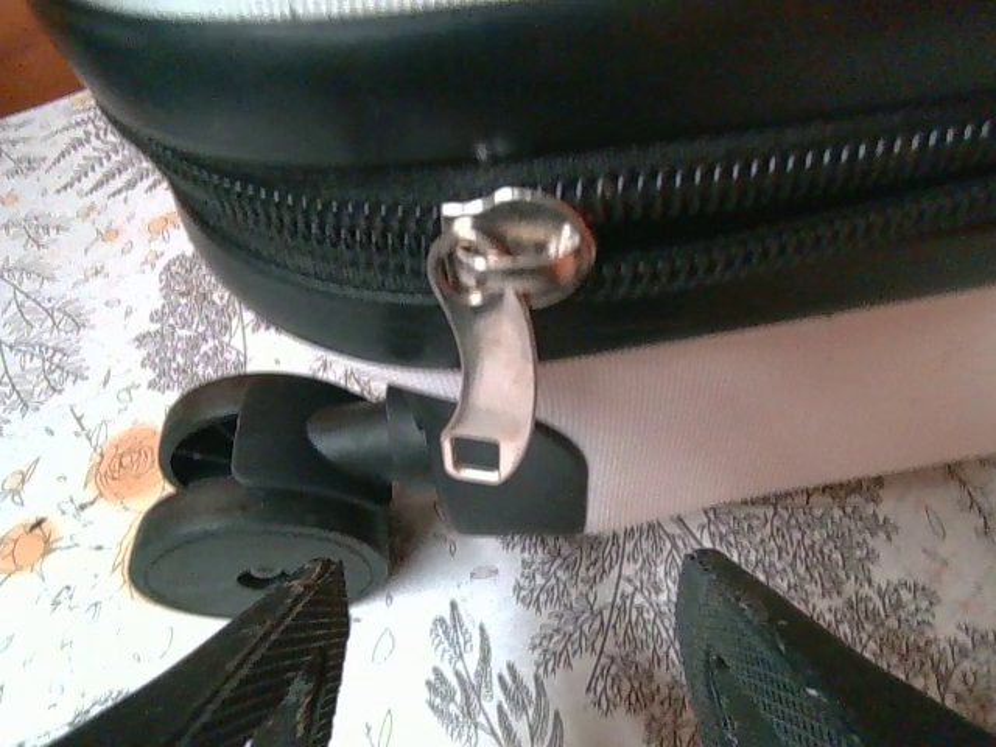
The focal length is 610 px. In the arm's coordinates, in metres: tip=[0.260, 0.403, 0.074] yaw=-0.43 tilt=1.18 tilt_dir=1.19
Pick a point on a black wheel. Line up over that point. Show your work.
Black wheel: pixel (249, 545)
Going straight down, the gripper lands at: (545, 685)
Offset right in the picture ~ -0.060 m
Offset up in the picture ~ 0.021 m
Picture right, in the arm's axes = (cos(yaw), sin(yaw)) = (cos(-0.43), sin(-0.43)) = (0.909, -0.417)
Picture up, in the arm's axes = (-sin(yaw), cos(yaw)) = (0.417, 0.909)
Move = offset right * picture right + offset up * picture up = -0.060 * (0.909, -0.417) + 0.021 * (0.417, 0.909) = (-0.046, 0.044) m
New position = tip + move = (0.260, 0.403) + (-0.046, 0.044) = (0.214, 0.447) m
Length of the move = sqrt((-0.046)**2 + 0.044**2) = 0.064 m
Lined up to begin with (within 0.02 m)? 0.064 >= 0.02, so no
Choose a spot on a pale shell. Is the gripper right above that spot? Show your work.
Pale shell: pixel (778, 405)
Going straight down, the gripper lands at: (545, 685)
Offset right in the picture ~ 0.047 m
Offset up in the picture ~ 0.026 m
Picture right, in the arm's axes = (cos(yaw), sin(yaw)) = (cos(-0.43), sin(-0.43)) = (0.909, -0.417)
Picture up, in the arm's axes = (-sin(yaw), cos(yaw)) = (0.417, 0.909)
Move = offset right * picture right + offset up * picture up = 0.047 * (0.909, -0.417) + 0.026 * (0.417, 0.909) = (0.054, 0.004) m
New position = tip + move = (0.260, 0.403) + (0.054, 0.004) = (0.314, 0.407) m
Length of the move = sqrt(0.054**2 + 0.004**2) = 0.054 m
Lined up (within 0.02 m)? 0.054 >= 0.02, so no
